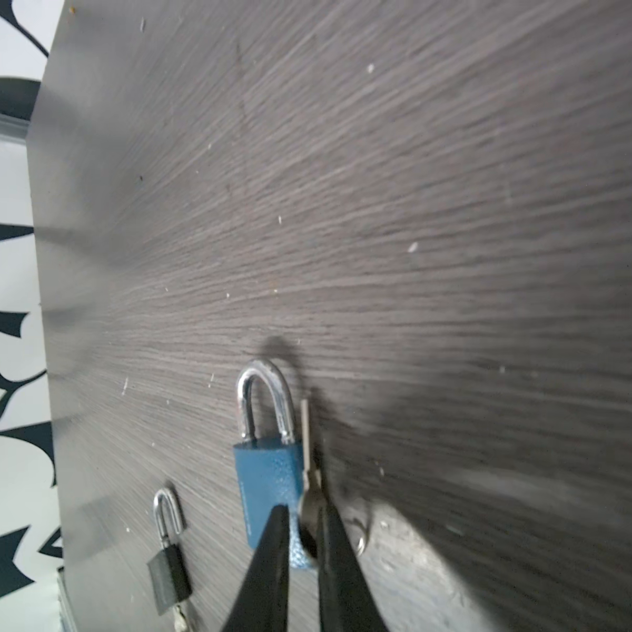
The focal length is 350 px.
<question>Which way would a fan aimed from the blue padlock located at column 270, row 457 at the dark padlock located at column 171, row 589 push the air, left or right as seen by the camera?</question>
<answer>Left.</answer>
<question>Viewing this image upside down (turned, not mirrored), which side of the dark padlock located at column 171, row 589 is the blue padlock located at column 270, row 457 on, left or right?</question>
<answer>Left.</answer>
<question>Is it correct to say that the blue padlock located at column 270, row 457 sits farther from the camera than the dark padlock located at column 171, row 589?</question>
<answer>No.</answer>
